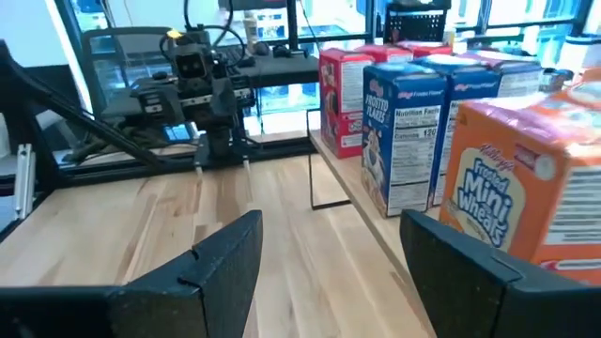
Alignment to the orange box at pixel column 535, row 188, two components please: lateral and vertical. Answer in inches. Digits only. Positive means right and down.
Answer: [+3.2, -0.2]
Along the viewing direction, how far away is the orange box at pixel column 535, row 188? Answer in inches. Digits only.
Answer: 4.7
